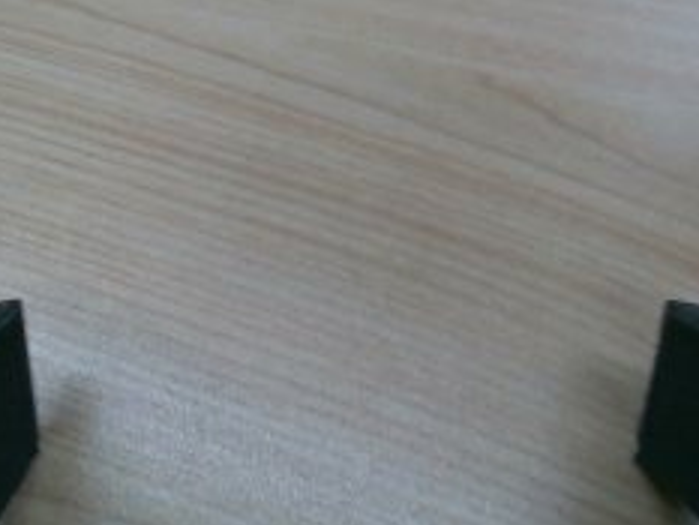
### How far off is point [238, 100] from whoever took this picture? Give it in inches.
It's roughly 5.0 inches from the lens.

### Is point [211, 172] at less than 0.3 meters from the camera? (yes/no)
yes

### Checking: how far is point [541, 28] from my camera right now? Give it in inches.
Point [541, 28] sits about 5.6 inches away.

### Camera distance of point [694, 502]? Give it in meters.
Estimated at 0.082 meters.

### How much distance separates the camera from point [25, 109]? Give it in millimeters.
It's 121 millimeters away.

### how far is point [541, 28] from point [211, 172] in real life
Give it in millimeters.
Approximately 77 millimeters.

